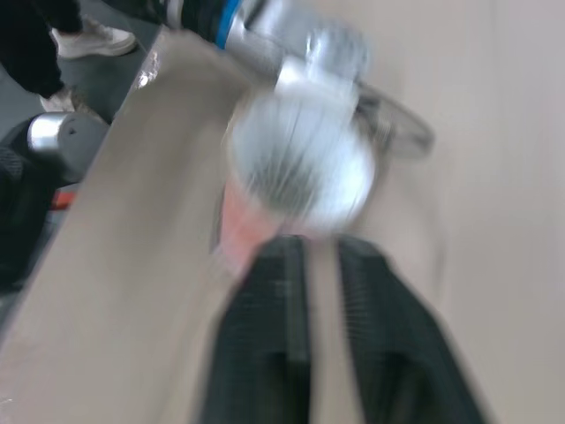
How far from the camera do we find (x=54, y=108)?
112.9 centimetres

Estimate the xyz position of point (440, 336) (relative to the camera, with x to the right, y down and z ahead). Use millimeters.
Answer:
(30, 23, 65)

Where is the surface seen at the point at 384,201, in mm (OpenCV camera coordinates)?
(90, -11, 304)

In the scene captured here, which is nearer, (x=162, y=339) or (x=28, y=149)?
(x=162, y=339)

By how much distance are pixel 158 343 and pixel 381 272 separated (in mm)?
201

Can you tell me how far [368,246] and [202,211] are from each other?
203 mm

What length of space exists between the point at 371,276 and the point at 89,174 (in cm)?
26.3

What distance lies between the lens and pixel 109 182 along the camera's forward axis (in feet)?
0.883

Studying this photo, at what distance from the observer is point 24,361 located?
215mm

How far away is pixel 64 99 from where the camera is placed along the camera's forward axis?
3.751 feet

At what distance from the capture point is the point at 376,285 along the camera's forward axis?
7.2 cm

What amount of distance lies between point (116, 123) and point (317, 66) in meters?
0.174

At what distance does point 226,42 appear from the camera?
10.29 inches

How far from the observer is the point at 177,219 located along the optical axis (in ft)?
0.870

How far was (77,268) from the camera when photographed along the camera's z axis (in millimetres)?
241

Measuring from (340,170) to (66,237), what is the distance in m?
0.205

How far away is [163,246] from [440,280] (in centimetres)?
22.3

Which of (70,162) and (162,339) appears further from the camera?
(70,162)

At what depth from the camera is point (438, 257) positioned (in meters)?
0.291

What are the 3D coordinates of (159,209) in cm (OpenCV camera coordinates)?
(-9.5, -0.3, 26.6)

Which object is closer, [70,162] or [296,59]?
[296,59]
